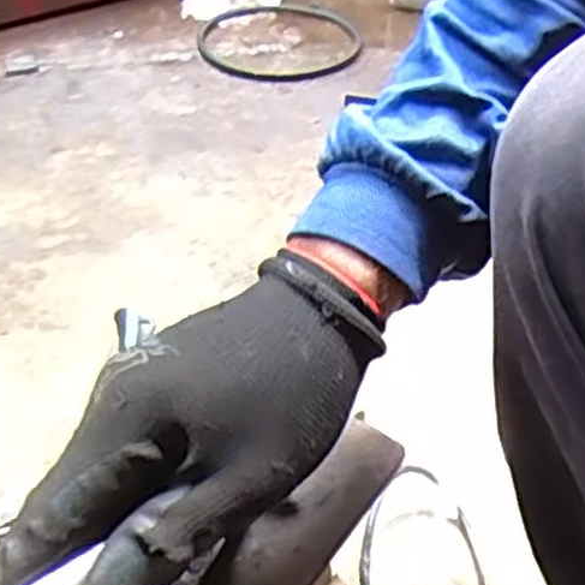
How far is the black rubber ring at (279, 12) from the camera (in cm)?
136.9
